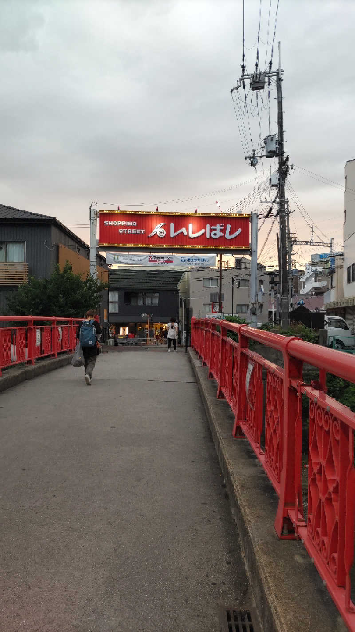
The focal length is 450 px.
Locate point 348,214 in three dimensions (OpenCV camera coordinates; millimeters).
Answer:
(12406, -7405, 32875)

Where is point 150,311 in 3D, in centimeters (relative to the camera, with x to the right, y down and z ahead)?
(-332, -52, 5597)

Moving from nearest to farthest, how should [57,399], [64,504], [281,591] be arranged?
[281,591] → [64,504] → [57,399]

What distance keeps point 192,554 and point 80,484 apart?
1409mm

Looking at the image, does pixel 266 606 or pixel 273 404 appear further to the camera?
pixel 273 404

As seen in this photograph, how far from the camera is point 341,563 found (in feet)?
5.48

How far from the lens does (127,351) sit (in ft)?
66.7

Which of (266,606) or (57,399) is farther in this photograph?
(57,399)

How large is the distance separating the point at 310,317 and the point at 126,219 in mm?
15099

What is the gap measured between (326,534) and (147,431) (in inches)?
152

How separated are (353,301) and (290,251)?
16.1 meters

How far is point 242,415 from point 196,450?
3.01 ft

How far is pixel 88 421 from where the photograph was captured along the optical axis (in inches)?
235

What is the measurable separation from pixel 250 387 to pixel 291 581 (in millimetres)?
1877

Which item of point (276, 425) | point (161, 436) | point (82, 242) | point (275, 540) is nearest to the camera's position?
point (275, 540)

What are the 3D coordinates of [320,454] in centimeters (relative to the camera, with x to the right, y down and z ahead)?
(61, 58, 191)

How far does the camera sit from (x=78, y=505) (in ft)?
11.2

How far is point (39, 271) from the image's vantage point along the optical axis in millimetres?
27641

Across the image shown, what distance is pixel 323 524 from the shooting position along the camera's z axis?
189 centimetres

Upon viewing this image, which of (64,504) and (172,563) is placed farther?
(64,504)

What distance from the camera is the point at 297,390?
2.28 meters

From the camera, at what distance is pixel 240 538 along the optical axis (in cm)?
291

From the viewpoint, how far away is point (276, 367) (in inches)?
114
